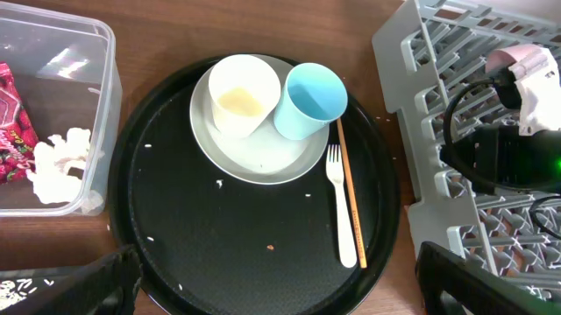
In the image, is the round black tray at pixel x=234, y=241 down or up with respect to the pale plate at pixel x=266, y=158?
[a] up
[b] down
b
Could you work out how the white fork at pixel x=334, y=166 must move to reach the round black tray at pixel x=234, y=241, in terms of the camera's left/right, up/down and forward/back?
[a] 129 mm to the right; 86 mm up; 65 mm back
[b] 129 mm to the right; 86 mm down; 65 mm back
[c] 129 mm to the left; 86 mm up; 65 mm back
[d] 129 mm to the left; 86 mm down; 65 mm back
d
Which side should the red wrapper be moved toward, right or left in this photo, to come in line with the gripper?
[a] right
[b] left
a
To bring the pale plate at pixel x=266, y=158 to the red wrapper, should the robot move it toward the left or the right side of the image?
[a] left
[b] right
a
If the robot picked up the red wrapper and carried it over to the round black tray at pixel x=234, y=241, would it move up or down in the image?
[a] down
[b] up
a
